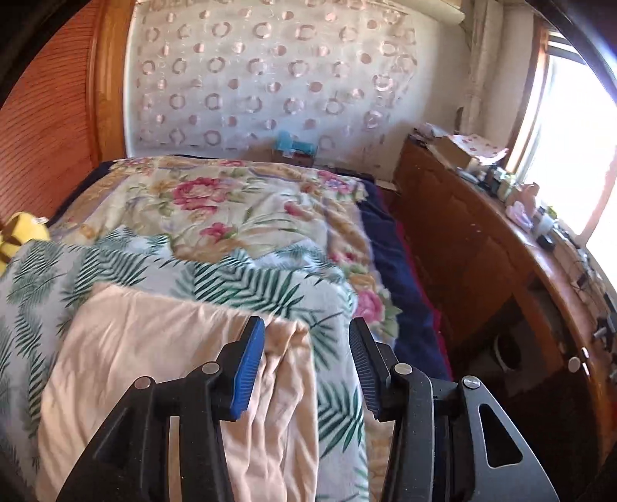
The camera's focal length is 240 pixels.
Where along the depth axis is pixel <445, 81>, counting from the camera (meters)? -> 1.316 meters.
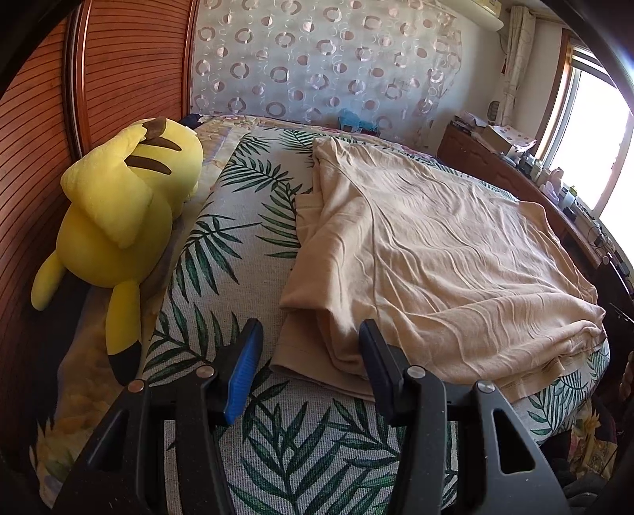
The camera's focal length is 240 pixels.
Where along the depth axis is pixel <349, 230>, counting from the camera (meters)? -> 0.162 meters.
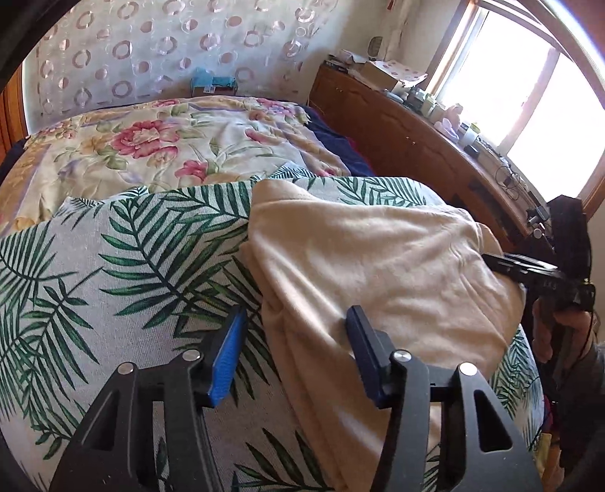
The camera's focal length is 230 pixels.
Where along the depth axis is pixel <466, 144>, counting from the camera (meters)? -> 1.084 meters.
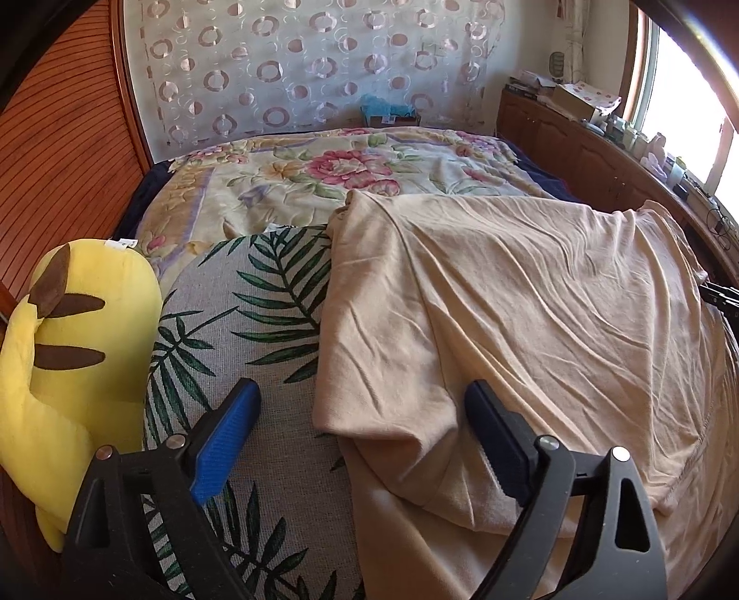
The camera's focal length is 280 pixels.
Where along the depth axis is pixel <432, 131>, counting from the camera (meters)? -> 1.007 meters.
